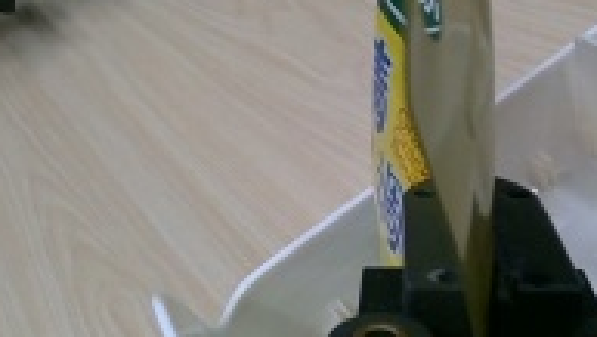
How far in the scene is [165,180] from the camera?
380mm

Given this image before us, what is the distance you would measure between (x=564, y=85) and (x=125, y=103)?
29.3 centimetres

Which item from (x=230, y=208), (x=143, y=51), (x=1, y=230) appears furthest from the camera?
(x=143, y=51)

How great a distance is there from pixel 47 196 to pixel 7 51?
212 mm

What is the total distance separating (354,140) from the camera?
341 mm

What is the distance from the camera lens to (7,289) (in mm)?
369

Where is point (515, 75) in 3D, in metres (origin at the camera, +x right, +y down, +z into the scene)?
(0.109, -0.047, 0.325)

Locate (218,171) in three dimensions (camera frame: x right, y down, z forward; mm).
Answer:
(-41, 2, 368)

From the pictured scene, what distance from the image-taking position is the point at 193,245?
1.104 feet

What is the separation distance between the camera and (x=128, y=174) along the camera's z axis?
15.60 inches

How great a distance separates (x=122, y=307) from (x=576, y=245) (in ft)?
0.681

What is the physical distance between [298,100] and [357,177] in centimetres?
7.8

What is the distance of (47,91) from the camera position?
502 millimetres

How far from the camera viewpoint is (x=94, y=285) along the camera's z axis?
1.134 feet

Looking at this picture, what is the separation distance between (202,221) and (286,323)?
0.113 meters

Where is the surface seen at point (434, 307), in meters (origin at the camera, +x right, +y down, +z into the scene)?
(0.016, 0.016, 0.075)

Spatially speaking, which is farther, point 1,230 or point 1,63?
point 1,63

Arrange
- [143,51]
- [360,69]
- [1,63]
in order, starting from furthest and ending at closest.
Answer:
1. [1,63]
2. [143,51]
3. [360,69]

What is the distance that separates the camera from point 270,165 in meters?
0.353

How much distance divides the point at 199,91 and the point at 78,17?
0.646 feet

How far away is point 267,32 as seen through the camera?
1.453ft

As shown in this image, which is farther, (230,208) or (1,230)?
(1,230)
